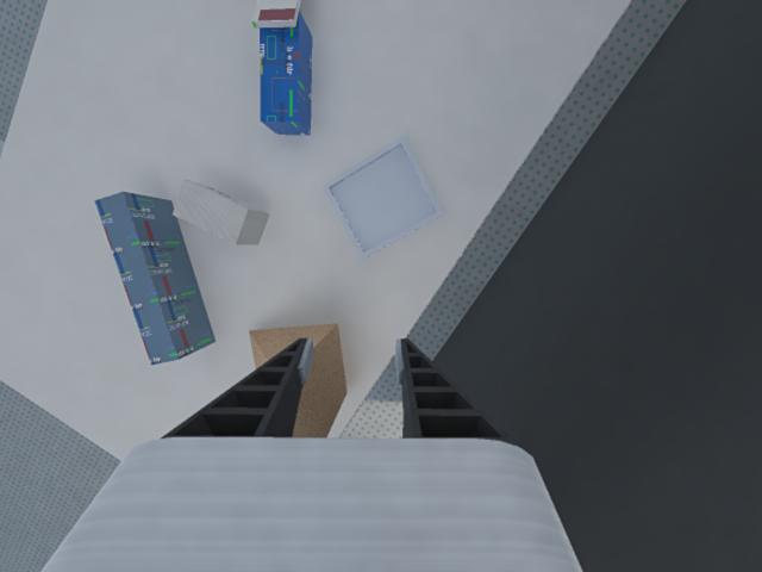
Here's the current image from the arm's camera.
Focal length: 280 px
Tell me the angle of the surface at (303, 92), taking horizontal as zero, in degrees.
88 degrees.
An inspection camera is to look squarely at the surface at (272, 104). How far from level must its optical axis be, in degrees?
90 degrees.
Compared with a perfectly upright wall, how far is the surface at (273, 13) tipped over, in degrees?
69 degrees.
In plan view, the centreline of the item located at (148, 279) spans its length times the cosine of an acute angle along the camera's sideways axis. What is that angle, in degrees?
76 degrees.
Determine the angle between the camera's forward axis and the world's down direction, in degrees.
11 degrees.
